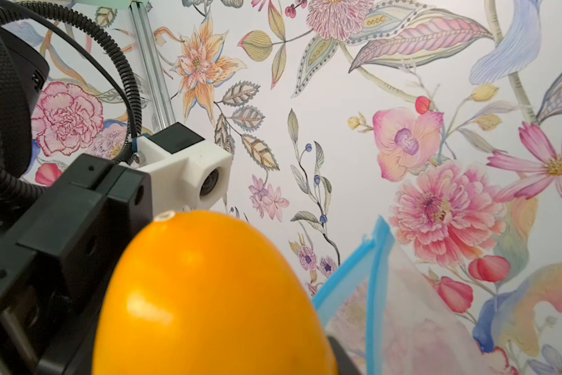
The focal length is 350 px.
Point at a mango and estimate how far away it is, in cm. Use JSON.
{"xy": [217, 350], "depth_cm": 6.5}
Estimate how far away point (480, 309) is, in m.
0.380
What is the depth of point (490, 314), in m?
0.373
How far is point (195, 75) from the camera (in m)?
0.714
